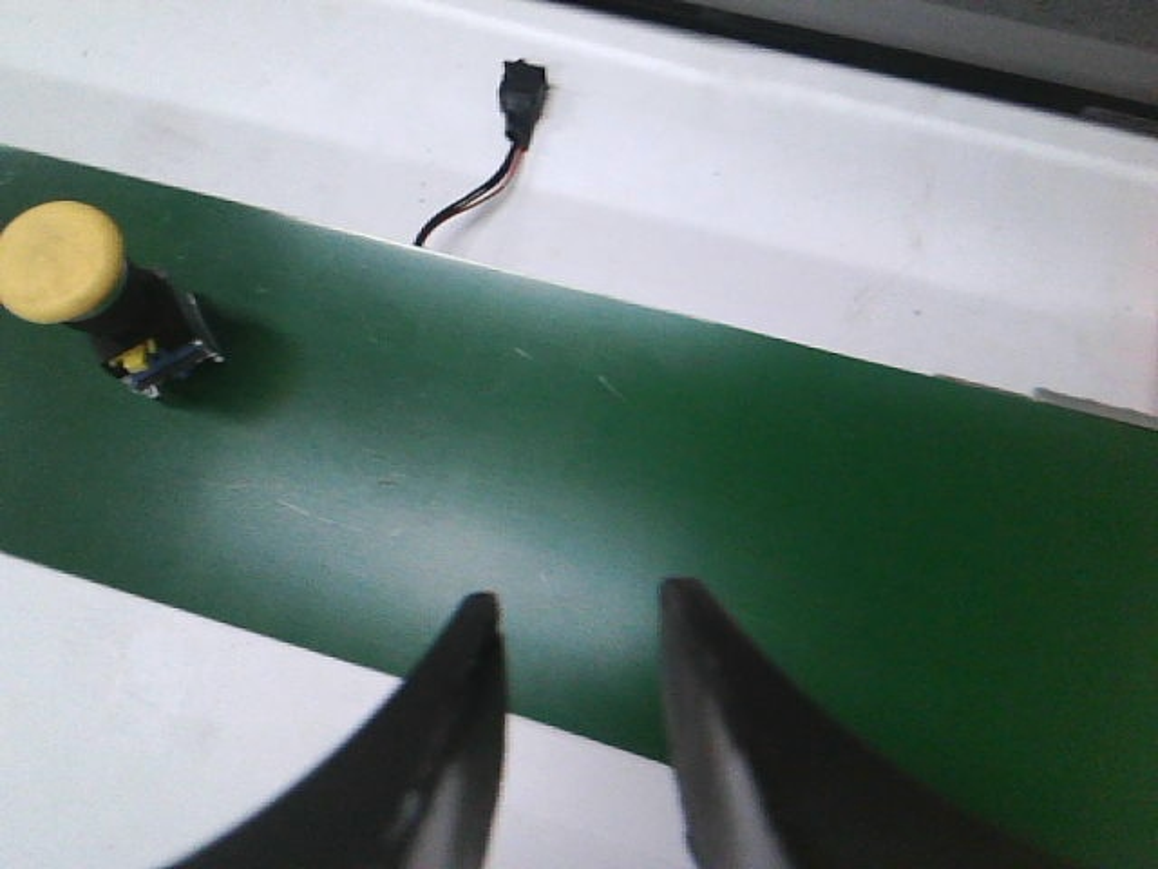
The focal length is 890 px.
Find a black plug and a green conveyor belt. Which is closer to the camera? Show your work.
Black plug: pixel (525, 80), depth ≈ 41.5 cm
Green conveyor belt: pixel (424, 429), depth ≈ 31.1 cm
Comparison: 31.1 < 41.5
Closer to the camera: green conveyor belt
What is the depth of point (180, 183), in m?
0.42
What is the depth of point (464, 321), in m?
0.32
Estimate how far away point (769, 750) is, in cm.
7.4
